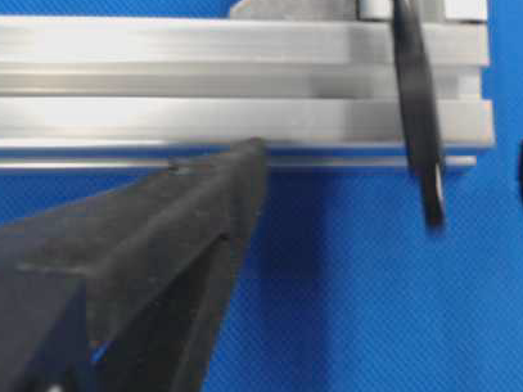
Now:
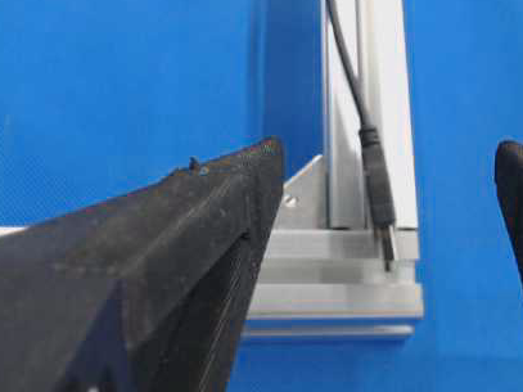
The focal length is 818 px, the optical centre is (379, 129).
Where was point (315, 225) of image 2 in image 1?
[339, 15]
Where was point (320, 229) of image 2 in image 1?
[346, 21]
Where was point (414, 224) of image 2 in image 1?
[481, 14]
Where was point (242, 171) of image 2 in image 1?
on the gripper
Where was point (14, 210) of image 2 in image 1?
out of view
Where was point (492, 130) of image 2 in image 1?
out of view
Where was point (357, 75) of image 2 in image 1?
out of view
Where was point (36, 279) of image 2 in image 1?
on the gripper
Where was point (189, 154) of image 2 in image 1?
out of view
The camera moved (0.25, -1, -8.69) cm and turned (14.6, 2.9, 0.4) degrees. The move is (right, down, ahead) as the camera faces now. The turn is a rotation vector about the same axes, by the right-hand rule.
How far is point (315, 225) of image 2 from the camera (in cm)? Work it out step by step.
Match in image 1: (339, 15)
Lens distortion: small
With the camera's turn undone = (339, 15) rotated by (-14.6, -2.9, -0.4) degrees = (297, 225)
Parallax in x = 297 - 315 = -18 px
Pixels from centre = 297 - 379 = -82 px
Depth = (focal length * move right - pixels from centre * move ahead) / parallax = (818 * 0.25 - (-82) * (-8.69)) / (-18) = (204.5 - 712.58) / (-18) = -508.08 / (-18) = 28.2 cm
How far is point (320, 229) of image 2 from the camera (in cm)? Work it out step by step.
Match in image 1: (346, 21)
Lens distortion: small
With the camera's turn undone = (346, 21) rotated by (-14.6, -2.9, -0.4) degrees = (304, 231)
Parallax in x = 304 - 320 = -16 px
Pixels from centre = 304 - 379 = -75 px
Depth = (focal length * move right - pixels from centre * move ahead) / parallax = (818 * 0.25 - (-75) * (-8.69)) / (-16) = (204.5 - 651.75) / (-16) = -447.25 / (-16) = 28.0 cm
